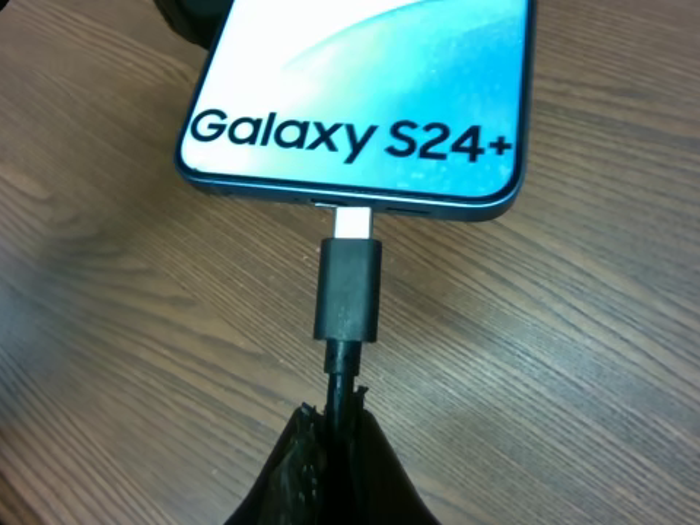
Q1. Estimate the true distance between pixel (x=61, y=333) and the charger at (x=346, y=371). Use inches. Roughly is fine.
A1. Around 14 in

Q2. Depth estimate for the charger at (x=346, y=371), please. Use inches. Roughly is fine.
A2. Around 3 in

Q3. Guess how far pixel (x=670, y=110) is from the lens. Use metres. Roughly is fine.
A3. Around 0.31 m

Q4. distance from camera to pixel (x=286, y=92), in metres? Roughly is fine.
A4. Around 0.10 m

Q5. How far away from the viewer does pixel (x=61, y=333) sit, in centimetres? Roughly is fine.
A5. Around 37 cm

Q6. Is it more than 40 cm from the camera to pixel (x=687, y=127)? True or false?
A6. False

